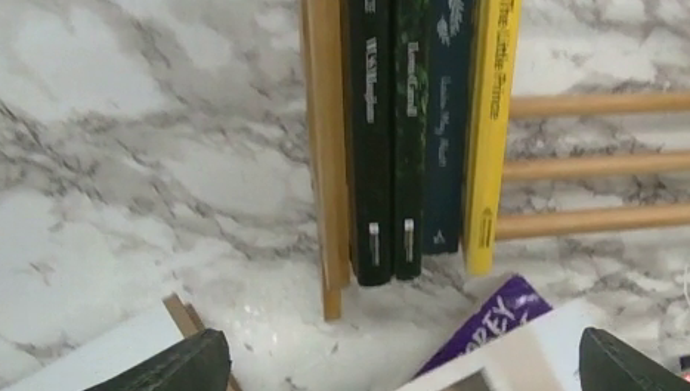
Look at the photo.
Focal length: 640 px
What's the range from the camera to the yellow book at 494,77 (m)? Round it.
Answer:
0.26 m.
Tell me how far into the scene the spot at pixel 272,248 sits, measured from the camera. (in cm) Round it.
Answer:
I'd estimate 44 cm.
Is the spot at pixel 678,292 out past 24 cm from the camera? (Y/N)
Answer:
Y.
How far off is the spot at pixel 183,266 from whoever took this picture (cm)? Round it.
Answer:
Roughly 43 cm.
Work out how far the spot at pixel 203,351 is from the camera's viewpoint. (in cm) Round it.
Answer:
It's roughly 13 cm from the lens.
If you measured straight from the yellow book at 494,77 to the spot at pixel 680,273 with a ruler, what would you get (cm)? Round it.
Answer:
I get 29 cm.
